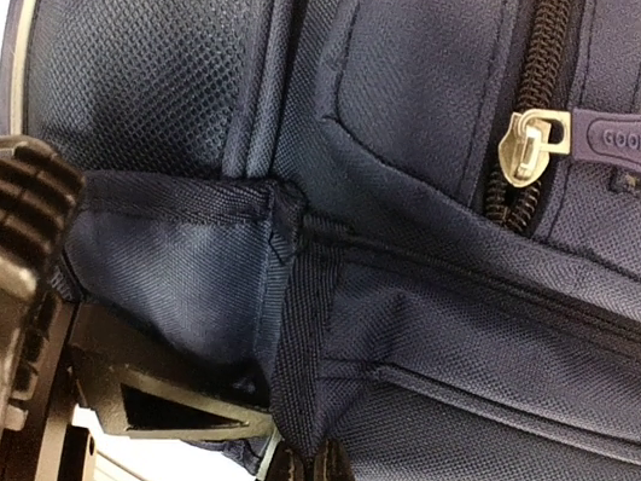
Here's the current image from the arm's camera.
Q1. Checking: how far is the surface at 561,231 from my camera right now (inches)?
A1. 3.0 inches or so.

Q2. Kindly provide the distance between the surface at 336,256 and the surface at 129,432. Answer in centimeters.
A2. That's roughly 11.2 centimeters.

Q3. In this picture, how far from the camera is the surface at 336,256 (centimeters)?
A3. The depth is 9.8 centimeters.

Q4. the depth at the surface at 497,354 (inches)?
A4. The depth is 3.5 inches.

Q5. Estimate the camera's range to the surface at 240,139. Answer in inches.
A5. 3.8 inches.

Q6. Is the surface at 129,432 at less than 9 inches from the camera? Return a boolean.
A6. True

